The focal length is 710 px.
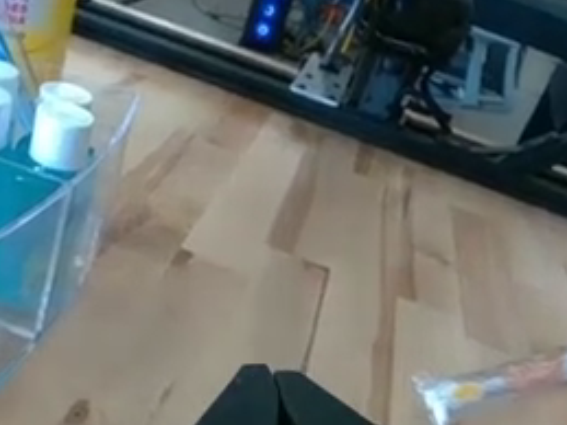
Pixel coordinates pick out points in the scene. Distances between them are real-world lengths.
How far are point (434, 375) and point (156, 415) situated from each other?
0.165m

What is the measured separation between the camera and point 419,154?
70.5cm

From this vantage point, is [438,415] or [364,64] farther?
[364,64]

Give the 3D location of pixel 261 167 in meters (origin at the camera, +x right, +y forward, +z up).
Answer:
(-0.019, 0.559, 0.034)

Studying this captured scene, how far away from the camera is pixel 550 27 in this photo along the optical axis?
0.948 m

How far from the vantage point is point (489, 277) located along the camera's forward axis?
1.705 feet

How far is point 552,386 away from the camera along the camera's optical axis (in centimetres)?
40.9

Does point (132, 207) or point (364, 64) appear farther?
point (364, 64)

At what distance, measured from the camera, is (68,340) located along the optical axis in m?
0.303

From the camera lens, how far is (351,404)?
335mm

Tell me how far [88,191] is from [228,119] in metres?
0.344

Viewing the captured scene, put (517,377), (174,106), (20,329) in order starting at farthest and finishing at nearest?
(174,106) → (517,377) → (20,329)

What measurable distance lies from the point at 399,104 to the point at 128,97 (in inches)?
10.64

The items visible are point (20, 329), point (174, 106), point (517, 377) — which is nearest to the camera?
point (20, 329)

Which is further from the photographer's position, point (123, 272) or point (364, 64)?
point (364, 64)

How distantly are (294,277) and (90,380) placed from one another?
165 mm

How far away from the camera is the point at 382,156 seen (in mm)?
687

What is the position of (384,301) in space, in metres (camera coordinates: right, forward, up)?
(0.059, 0.435, -0.054)

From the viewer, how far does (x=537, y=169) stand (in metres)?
0.717

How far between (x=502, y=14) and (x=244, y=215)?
1.969 feet

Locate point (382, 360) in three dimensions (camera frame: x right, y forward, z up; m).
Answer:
(0.051, 0.377, -0.078)

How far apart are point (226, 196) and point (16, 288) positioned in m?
0.227

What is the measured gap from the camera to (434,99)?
0.722 meters
